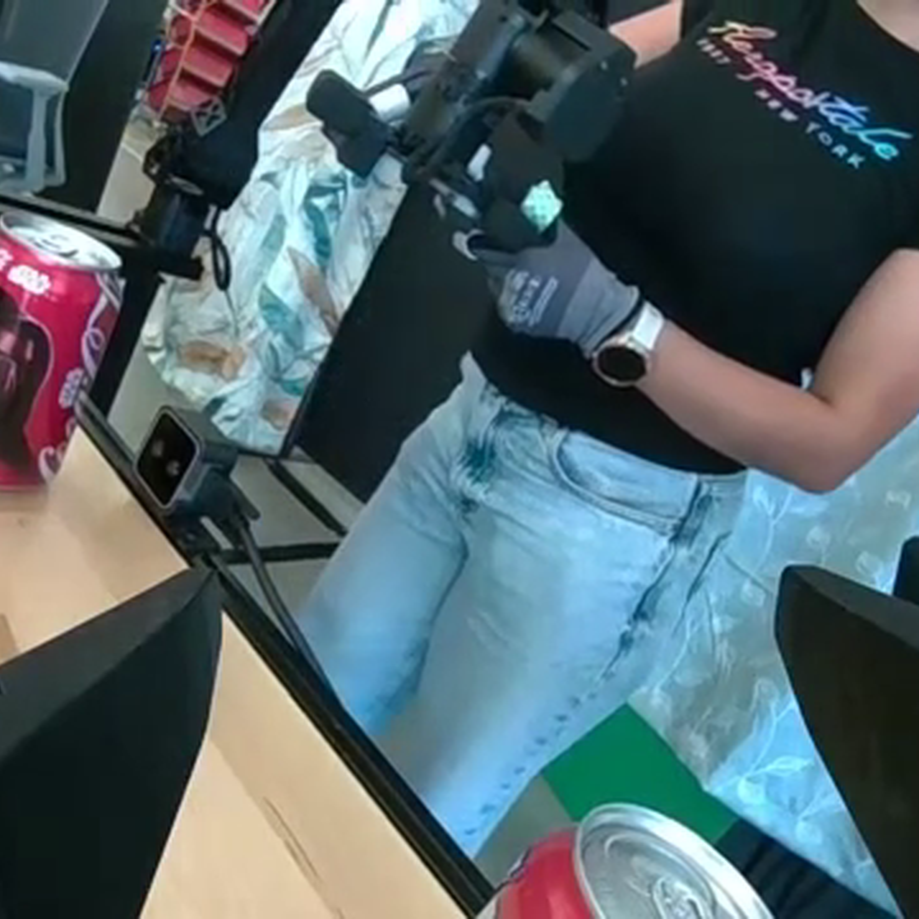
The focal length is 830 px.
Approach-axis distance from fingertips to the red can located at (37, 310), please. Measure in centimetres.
27.4 centimetres
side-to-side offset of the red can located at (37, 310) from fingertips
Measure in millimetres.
left 189 millimetres
